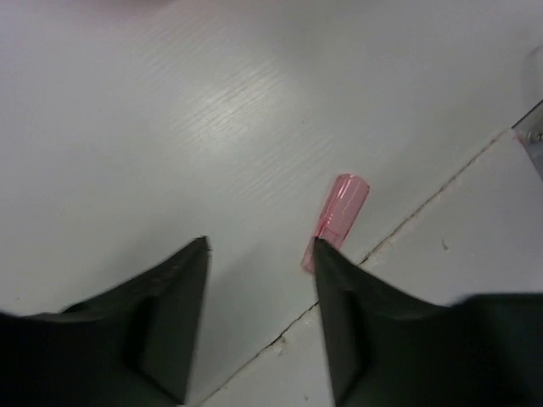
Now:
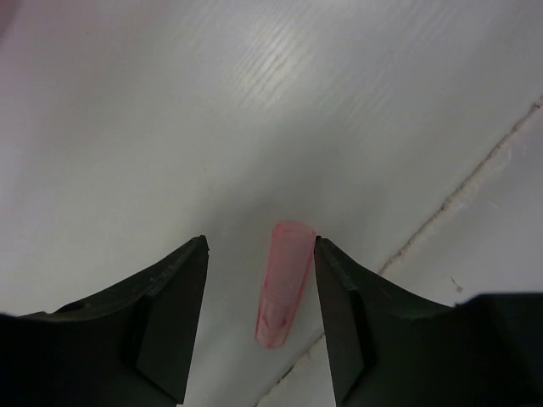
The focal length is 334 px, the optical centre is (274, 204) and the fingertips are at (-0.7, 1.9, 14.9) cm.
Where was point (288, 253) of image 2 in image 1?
[349, 193]
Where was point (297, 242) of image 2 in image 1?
[357, 186]
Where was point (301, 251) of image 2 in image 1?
[358, 194]
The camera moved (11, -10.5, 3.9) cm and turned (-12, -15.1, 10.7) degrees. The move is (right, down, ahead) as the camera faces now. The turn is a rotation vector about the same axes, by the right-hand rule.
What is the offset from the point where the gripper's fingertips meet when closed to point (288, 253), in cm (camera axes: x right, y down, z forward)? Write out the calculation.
Same point in image 1: (349, 193)
Lens distortion: small
Without the rotation = (349, 193) rotated by (12, 15.1, -10.7) degrees = (443, 92)
Disparity in y = 92 - 253 = -161 px
Pixels from centre = 92 - 204 = -112 px
Depth = (focal length * move down - pixels from centre * move ahead) / disparity = (334 * (-10.5) - (-112) * 3.9) / (-161) = (-3507 - (-436.8)) / (-161) = -3070.2 / (-161) = 19.1 cm
Right of the camera = (x - centre x) * depth / focal length = (288 - 274) * 19.1 / 334 = 0.8 cm
Down from the camera = (y - centre y) * depth / focal length = (253 - 204) * 19.1 / 334 = 2.8 cm
From the fingertips = (right, down, depth) - fingertips = (0.8, 2.8, 19.1) - (-0.7, 1.9, 14.9) = (1.5, 0.9, 4.2) cm
Between the fingers? no
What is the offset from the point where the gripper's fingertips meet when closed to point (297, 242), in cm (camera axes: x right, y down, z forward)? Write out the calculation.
Same point in image 1: (357, 186)
Lens distortion: small
Without the rotation = (357, 186) rotated by (12, 15.1, -10.7) degrees = (452, 81)
Disparity in y = 81 - 242 = -161 px
Pixels from centre = 81 - 204 = -123 px
Depth = (focal length * move down - pixels from centre * move ahead) / disparity = (334 * (-10.5) - (-123) * 3.9) / (-161) = (-3507 - (-479.7)) / (-161) = -3027.3 / (-161) = 18.8 cm
Right of the camera = (x - centre x) * depth / focal length = (297 - 274) * 18.8 / 334 = 1.3 cm
Down from the camera = (y - centre y) * depth / focal length = (242 - 204) * 18.8 / 334 = 2.1 cm
From the fingertips = (right, down, depth) - fingertips = (1.3, 2.1, 18.8) - (-0.7, 1.9, 14.9) = (2.0, 0.2, 3.9) cm
Between the fingers? no
